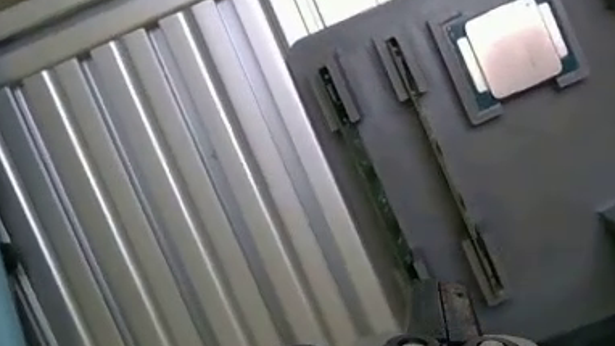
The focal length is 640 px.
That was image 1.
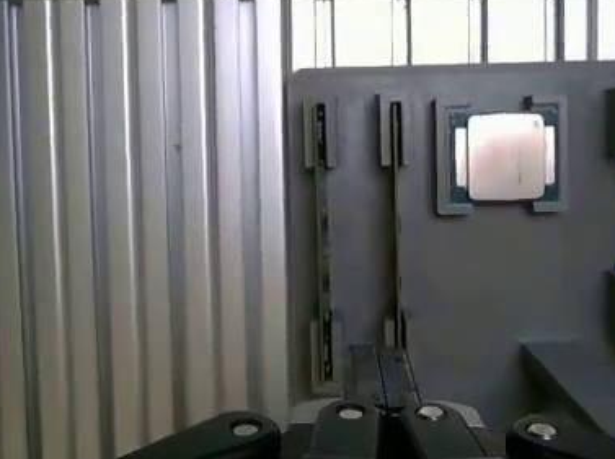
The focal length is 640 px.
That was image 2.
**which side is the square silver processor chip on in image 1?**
right

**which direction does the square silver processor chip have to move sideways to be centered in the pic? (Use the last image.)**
left

